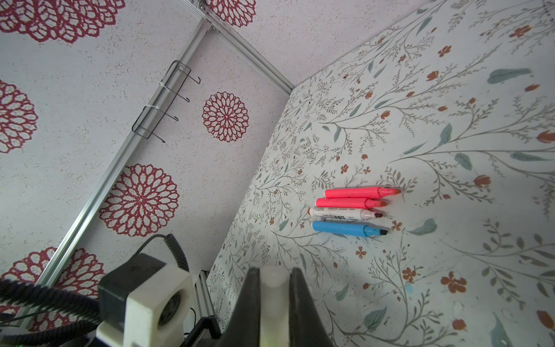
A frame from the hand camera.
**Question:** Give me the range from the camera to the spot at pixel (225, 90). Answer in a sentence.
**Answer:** The range from the camera to the spot at pixel (225, 90) is 0.710 m.

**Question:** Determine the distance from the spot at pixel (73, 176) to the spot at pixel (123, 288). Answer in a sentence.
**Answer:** The estimated distance from the spot at pixel (123, 288) to the spot at pixel (73, 176) is 0.613 m.

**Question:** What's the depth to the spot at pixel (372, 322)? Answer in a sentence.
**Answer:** The spot at pixel (372, 322) is at a depth of 0.207 m.

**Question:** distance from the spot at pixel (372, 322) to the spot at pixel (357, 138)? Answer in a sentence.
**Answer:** From the spot at pixel (372, 322) to the spot at pixel (357, 138) it is 0.254 m.

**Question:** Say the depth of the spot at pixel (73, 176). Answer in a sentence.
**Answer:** The estimated depth of the spot at pixel (73, 176) from the camera is 0.521 m.

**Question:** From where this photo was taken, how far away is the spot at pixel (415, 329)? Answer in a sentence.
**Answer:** Looking through the camera, the spot at pixel (415, 329) is about 0.177 m away.

